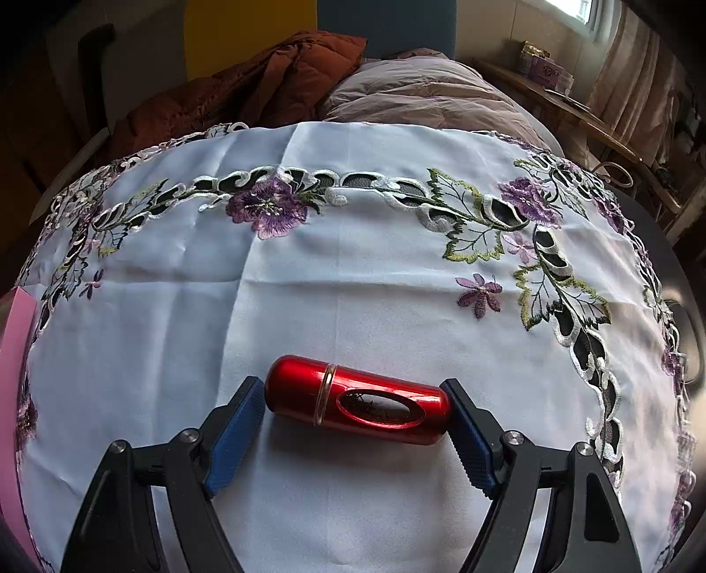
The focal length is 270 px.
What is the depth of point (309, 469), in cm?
9.9
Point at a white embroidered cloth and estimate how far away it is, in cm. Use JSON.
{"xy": [425, 255], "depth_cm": 15.0}
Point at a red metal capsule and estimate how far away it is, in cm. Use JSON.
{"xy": [309, 390], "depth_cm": 9.6}
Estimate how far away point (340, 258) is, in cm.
14.8
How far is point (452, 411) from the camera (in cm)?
9.7
